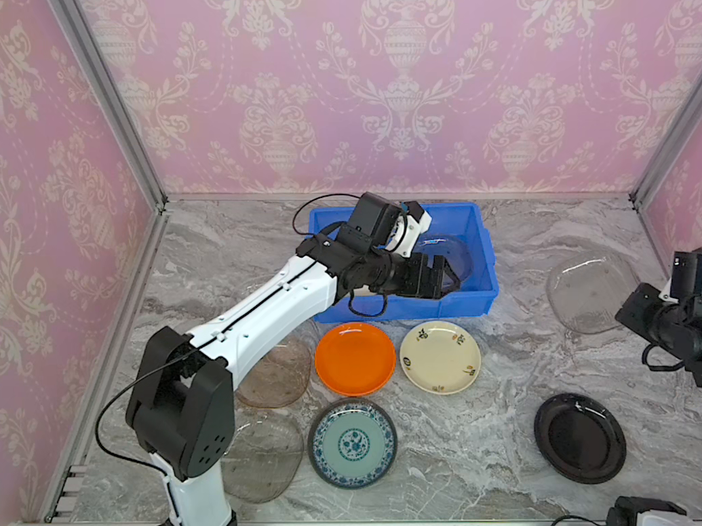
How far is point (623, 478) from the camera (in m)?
0.82
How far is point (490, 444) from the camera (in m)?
0.86
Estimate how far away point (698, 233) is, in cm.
106.3
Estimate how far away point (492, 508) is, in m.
0.80
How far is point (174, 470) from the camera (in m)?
0.50
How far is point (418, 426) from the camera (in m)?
0.88
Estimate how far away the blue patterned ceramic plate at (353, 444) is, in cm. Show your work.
Real size ≈ 14.7 cm
Opposite edges: (353, 398), (353, 489)
Apparent size = 489 − 398 = 91 px
Focal length ≈ 500 px
Distance from the camera = focal length × real size ÷ apparent size = 500 × 14.7 ÷ 91 = 80.8 cm
